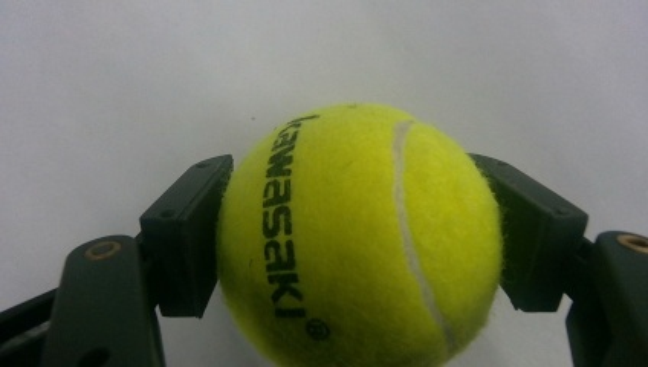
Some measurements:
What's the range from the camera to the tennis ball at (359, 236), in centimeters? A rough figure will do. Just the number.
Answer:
6
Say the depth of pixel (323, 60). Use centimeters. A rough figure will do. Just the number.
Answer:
12
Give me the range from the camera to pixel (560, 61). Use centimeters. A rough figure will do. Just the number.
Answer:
13
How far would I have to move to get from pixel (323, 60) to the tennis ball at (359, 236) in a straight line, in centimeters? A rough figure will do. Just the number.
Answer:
8
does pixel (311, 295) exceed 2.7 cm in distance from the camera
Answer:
Yes
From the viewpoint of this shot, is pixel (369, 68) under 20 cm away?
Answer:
Yes
